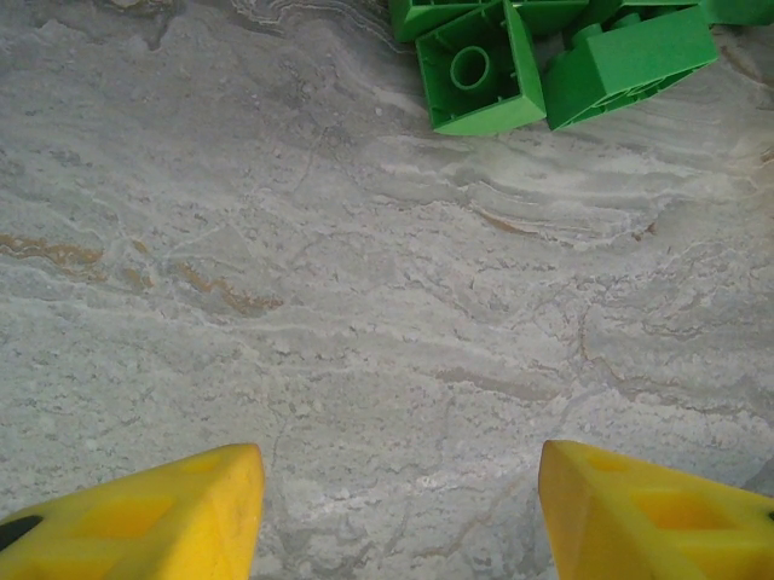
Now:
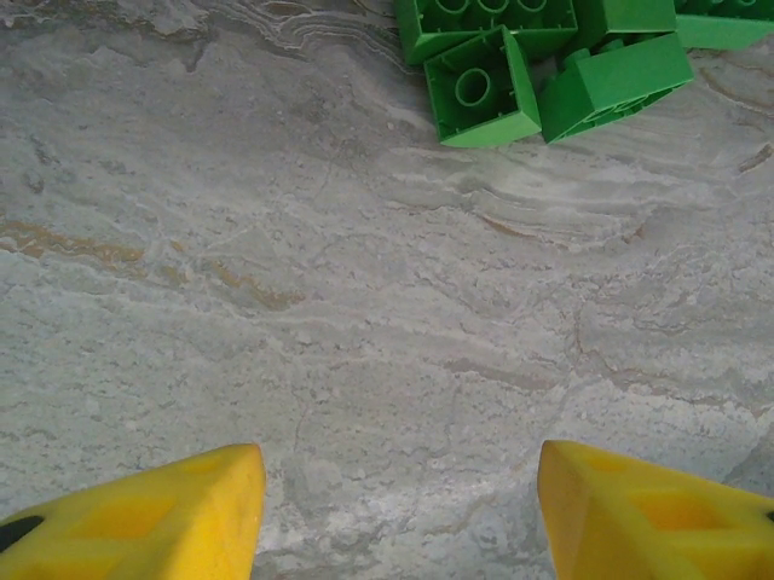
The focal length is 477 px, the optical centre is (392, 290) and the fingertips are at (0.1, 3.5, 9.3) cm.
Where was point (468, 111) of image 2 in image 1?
[464, 95]
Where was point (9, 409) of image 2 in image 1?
out of view
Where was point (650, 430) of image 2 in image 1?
[657, 442]
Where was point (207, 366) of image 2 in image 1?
[174, 379]
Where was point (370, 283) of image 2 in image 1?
[355, 286]
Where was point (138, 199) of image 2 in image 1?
[95, 195]
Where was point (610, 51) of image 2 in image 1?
[624, 26]
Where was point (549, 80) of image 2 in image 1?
[556, 60]
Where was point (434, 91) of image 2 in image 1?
[427, 72]
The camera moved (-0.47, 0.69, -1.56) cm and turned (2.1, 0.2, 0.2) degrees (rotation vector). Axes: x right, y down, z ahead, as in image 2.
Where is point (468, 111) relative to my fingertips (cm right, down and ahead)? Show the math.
Match in image 1: (464, 95)
Lens distortion: small
Corrected for the turn = (464, 95) rotated by (-2.1, -0.2, -0.2) degrees = (461, 115)
Disparity in x = 461 − 468 = -7 px, too small to triangulate
Depth by eye ≈ 17.4 cm
Right of the camera = (x − centre x) × depth ÷ focal length = (468 − 392) × 17.4 ÷ 477 = 2.8 cm
Down from the camera = (y − centre y) × depth ÷ focal length = (111 − 290) × 17.4 ÷ 477 = -6.5 cm
Offset = (right, down, depth) − fingertips = (2.8, -6.5, 17.4) − (0.1, 3.5, 9.3) = (2.7, -10.0, 8.1) cm
Between the fingers? no
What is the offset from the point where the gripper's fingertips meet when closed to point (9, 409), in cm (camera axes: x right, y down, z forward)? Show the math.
Match in image 1: out of view, so can't triangulate
Depth by eye ≈ 14.4 cm
Right of the camera ≈ -11.8 cm
Down from the camera ≈ 3.6 cm
Offset = (right, down, depth) − fingertips = (-11.8, 3.6, 14.4) − (0.1, 3.5, 9.3) = (-11.9, 0.1, 5.1) cm
Between the fingers? no
